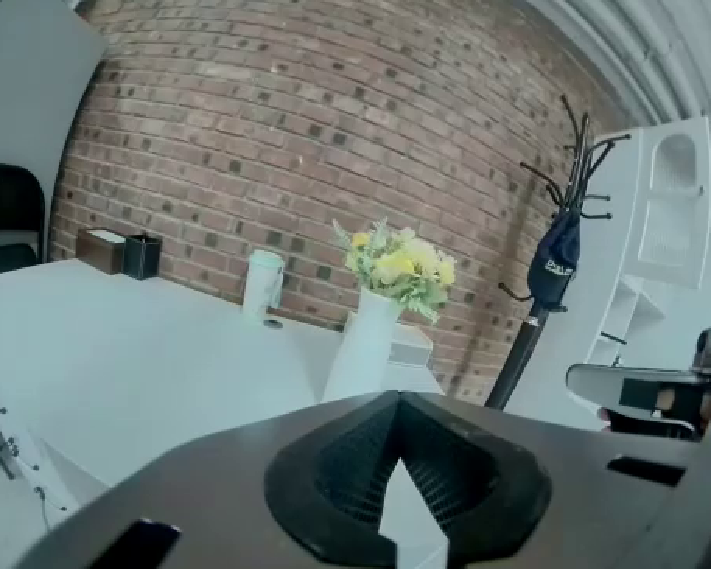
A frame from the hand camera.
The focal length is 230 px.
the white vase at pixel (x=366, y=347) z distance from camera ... 357mm
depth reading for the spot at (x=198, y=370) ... 396mm
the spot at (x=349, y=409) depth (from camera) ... 91mm
